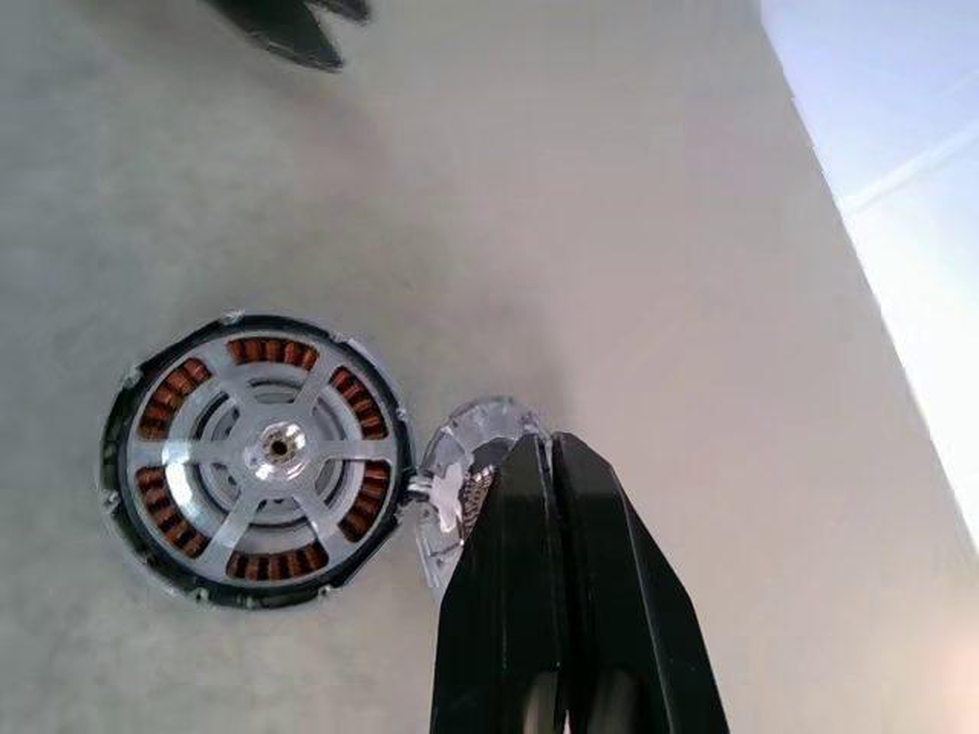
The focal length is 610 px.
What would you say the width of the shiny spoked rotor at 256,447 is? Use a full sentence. The span of the shiny spoked rotor at 256,447 from edge to edge is 8.1 centimeters.
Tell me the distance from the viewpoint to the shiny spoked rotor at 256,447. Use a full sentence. The shiny spoked rotor at 256,447 appears at a camera distance of 16.7 centimeters.
